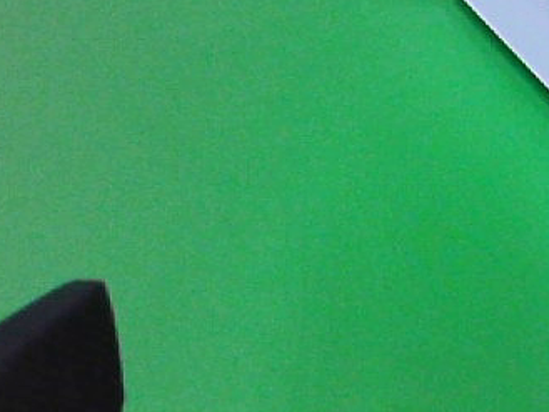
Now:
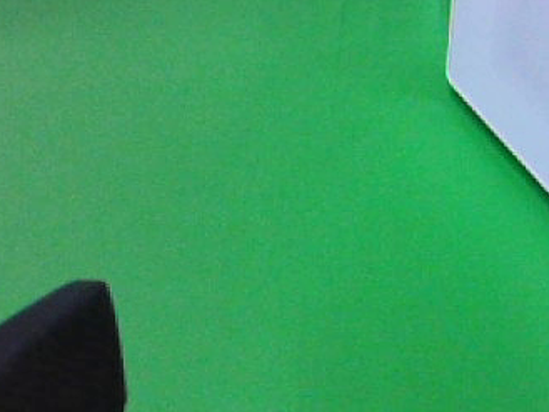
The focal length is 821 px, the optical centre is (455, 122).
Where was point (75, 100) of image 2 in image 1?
[68, 8]
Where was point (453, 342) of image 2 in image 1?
[456, 242]
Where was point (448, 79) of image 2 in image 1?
out of view
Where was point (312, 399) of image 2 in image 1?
[316, 297]
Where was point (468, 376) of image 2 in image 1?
[471, 274]
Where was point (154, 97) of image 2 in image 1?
[148, 4]
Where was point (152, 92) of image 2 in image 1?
out of view
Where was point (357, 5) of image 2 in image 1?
out of view
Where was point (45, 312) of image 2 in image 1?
on the gripper
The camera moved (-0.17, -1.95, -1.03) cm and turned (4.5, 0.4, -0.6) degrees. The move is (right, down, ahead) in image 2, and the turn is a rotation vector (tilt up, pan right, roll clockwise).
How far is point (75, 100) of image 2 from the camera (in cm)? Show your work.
Match in image 1: (68, 8)
Lens distortion: small
Corrected for the turn = (68, 8) rotated by (-4.5, -0.4, 0.6) degrees = (65, 69)
Parallax in y = 69 − 100 = -31 px
Pixels from centre = 69 − 122 = -53 px
Depth = (focal length × move down − pixels from centre × move ahead) / parallax = (821 × (-1.95) − (-53) × (-1.03)) / (-31) = (-1600.95 − 54.59) / (-31) = -1655.54 / (-31) = 53.4 cm
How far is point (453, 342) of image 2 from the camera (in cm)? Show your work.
Match in image 1: (456, 242)
Lens distortion: small
Corrected for the turn = (456, 242) rotated by (-4.5, -0.4, 0.6) degrees = (449, 309)
Parallax in y = 309 − 342 = -33 px
Pixels from centre = 309 − 122 = 187 px
Depth = (focal length × move down − pixels from centre × move ahead) / parallax = (821 × (-1.95) − 187 × (-1.03)) / (-33) = (-1600.95 − (-192.61)) / (-33) = -1408.34 / (-33) = 42.7 cm
